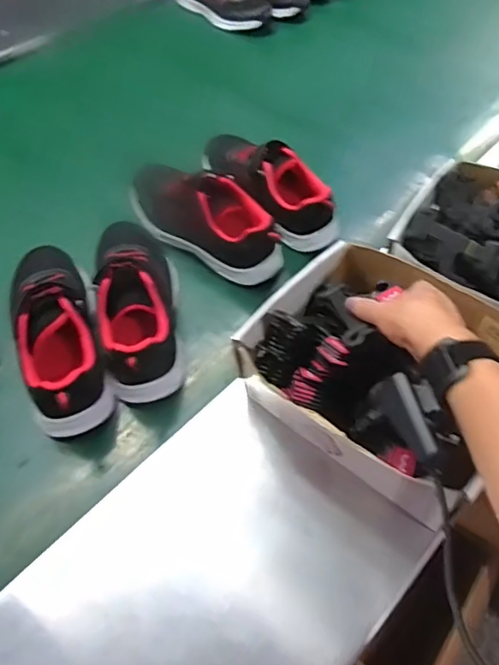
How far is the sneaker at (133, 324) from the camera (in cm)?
62.0
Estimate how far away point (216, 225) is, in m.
0.66
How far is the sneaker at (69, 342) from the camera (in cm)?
59.0
